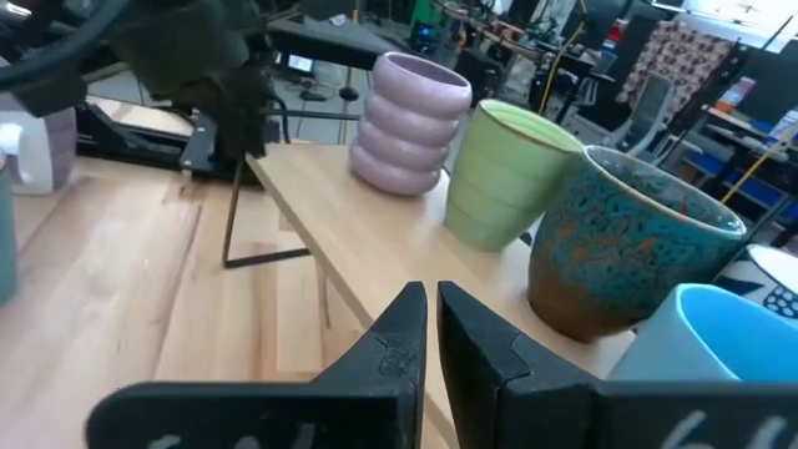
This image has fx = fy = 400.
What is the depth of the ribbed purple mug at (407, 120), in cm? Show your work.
True size ≈ 12.4 cm
Edge pixels: (380, 189), (431, 62)
Apparent size = √((431 - 380)² + (189 - 62)²) = 137 px
Distance from the camera = focal length × true size / apparent size = 400 × 12.4 / 137 = 36.2 cm
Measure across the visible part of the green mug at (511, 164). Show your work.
True size ≈ 12.3 cm
Edge pixels: (471, 245), (536, 114)
Apparent size = √((536 - 471)² + (245 - 114)²) = 146 px
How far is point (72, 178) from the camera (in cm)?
46.7
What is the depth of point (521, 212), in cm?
30.2
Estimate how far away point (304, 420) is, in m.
0.035
